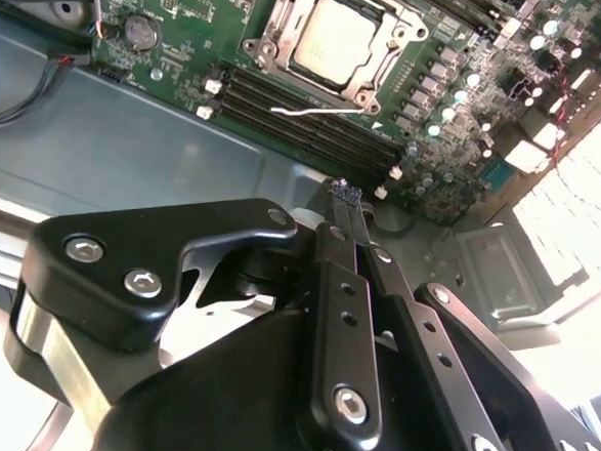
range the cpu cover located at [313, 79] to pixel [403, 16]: 7 cm.
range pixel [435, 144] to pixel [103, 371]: 28 cm.
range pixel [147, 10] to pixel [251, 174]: 12 cm.
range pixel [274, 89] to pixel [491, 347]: 23 cm.
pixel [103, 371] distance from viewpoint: 7 cm.
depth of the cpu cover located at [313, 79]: 27 cm.
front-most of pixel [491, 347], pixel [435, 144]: Pixel [491, 347].
